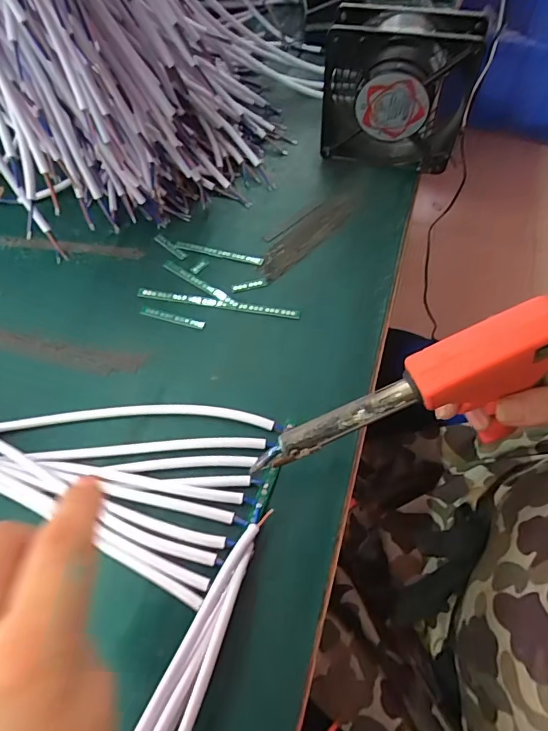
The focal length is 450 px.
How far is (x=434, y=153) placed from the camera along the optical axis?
0.402 meters

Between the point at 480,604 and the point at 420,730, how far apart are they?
0.123m

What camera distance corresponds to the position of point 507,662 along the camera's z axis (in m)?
0.275

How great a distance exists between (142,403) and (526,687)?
0.928 feet

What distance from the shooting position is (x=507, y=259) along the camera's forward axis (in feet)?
5.278

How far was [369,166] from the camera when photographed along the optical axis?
42.8 centimetres

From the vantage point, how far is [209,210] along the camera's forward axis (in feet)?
1.348

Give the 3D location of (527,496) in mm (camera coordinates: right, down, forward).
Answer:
(183, 94, 333)

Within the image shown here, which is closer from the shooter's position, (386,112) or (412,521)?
(386,112)

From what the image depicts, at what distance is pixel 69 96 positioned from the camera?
0.321 m

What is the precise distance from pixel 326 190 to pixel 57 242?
0.822 feet

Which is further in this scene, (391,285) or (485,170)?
(485,170)

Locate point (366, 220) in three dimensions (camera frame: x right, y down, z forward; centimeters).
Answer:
(8.3, -13.0, 39.6)

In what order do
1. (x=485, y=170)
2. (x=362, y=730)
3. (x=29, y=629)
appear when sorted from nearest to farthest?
(x=29, y=629)
(x=362, y=730)
(x=485, y=170)

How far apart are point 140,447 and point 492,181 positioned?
1.540 metres

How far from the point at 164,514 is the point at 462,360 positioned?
19.7 cm

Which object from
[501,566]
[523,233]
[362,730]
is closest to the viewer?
[501,566]

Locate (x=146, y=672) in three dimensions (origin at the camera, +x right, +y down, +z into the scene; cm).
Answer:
(-7.0, 16.7, 25.6)

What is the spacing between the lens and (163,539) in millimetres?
279

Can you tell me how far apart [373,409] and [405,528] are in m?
0.234

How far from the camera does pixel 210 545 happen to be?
0.909 ft

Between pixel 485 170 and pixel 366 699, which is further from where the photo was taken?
pixel 485 170

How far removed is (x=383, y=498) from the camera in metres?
0.506
